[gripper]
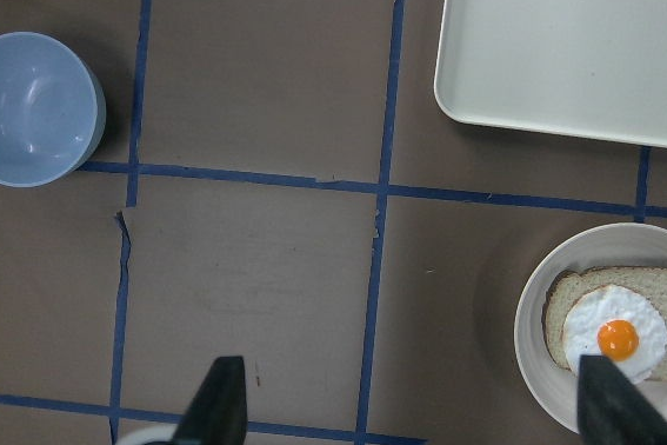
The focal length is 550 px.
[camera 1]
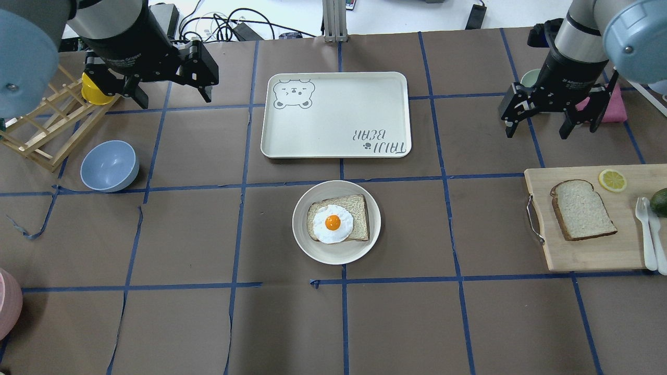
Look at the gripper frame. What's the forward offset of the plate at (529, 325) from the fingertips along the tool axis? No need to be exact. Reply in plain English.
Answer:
The plate at (529, 325): 0.33 metres.
